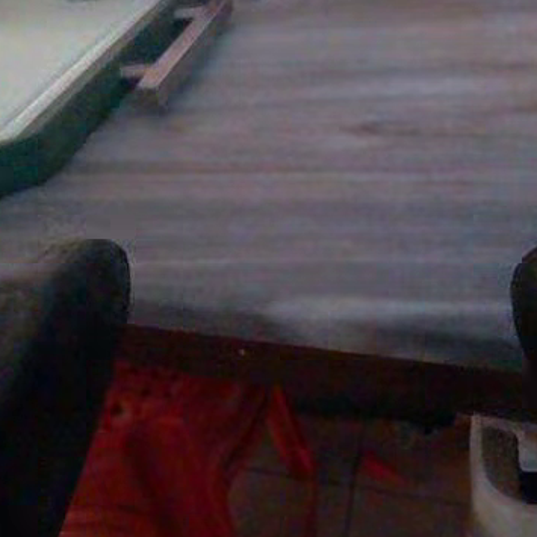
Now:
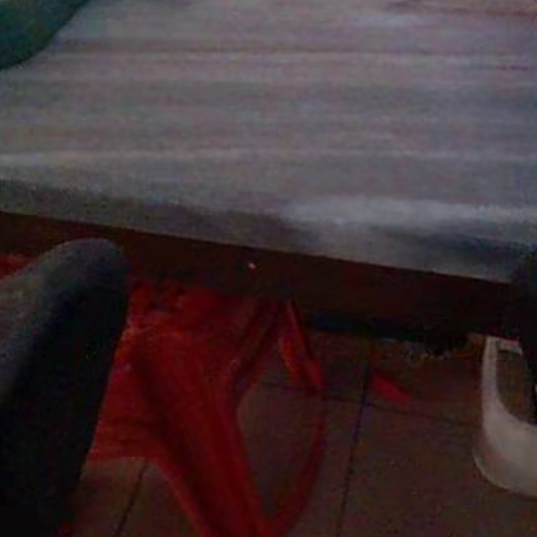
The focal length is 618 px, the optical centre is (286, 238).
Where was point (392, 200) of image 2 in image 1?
[355, 299]
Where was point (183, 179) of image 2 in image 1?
[184, 284]
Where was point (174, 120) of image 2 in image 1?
[175, 232]
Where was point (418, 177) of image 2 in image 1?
[376, 279]
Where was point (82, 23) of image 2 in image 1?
[93, 147]
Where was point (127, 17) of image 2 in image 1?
[132, 141]
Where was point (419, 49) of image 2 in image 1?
[378, 168]
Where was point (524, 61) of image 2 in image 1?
[464, 177]
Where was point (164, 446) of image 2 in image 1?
[156, 533]
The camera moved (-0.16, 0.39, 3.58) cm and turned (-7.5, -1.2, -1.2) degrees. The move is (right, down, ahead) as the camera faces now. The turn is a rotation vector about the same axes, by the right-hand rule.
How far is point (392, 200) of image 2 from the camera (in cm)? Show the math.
Match in image 1: (355, 299)
Lens distortion: small
With the camera's turn undone = (355, 299) rotated by (7.5, 1.2, 1.2) degrees = (367, 220)
Shift in x = 367 - 392 = -25 px
Pixels from centre = 367 - 286 = 81 px
Depth = (focal length * move right - pixels from centre * move ahead) / shift = (618 * (-0.16) - 81 * 3.58) / (-25) = (-98.88 - 289.98) / (-25) = -388.86 / (-25) = 15.6 cm
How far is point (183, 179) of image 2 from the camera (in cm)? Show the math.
Match in image 1: (184, 284)
Lens distortion: small
With the camera's turn undone = (184, 284) rotated by (7.5, 1.2, 1.2) degrees = (197, 201)
Shift in y = 201 - 179 = 22 px
Pixels from centre = 201 - 238 = -37 px
Depth = (focal length * move down - pixels from centre * move ahead) / shift = (618 * 0.39 - (-37) * 3.58) / 22 = (241.02 - (-132.46)) / 22 = 373.48 / 22 = 17.0 cm
